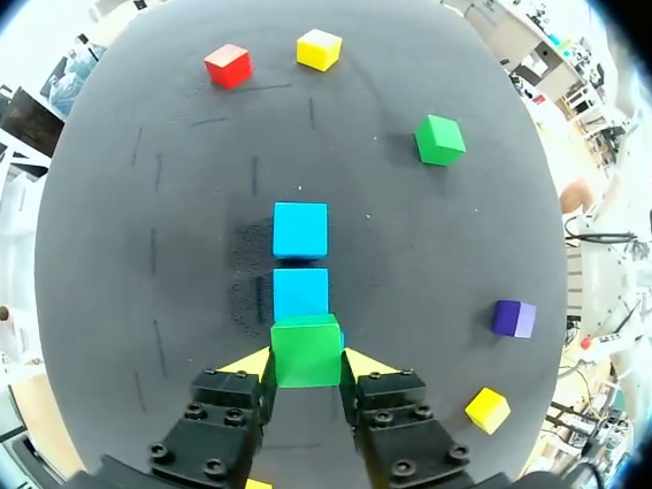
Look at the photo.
Estimate the distance from the camera to the yellow cube near (489, 409). Answer in centimeters.
Answer:
About 13.5cm.
The blue cube near (300, 222): how wide in centimeters?
Answer:
About 3.0cm.
Is the green cube near (305, 341) or the red cube near (229, 63) the nearer one?
Answer:
The green cube.
